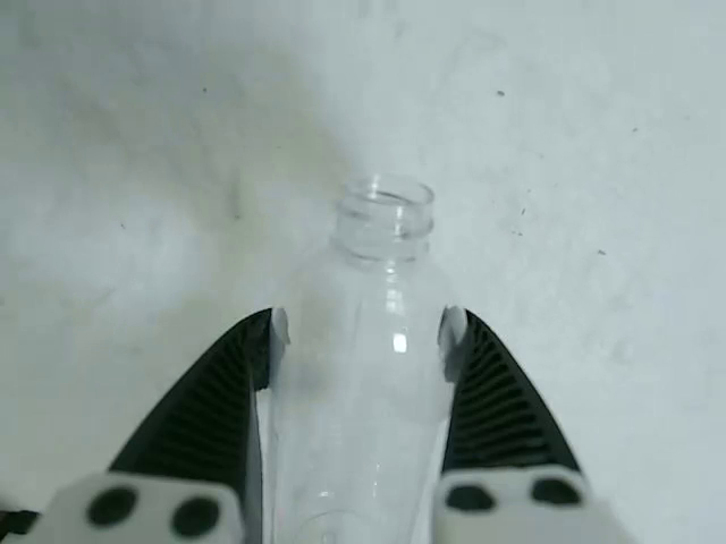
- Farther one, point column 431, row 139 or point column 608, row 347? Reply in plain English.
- Point column 608, row 347 is the farther one.
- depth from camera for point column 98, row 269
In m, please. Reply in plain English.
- The camera is 0.158m from point column 98, row 269.
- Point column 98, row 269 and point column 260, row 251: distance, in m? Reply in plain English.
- Straight line: 0.050m.
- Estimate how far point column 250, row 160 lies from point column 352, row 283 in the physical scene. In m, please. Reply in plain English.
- I'd say 0.048m.
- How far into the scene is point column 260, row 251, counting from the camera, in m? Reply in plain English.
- I'd estimate 0.162m.
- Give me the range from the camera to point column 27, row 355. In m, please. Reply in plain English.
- About 0.166m from the camera.
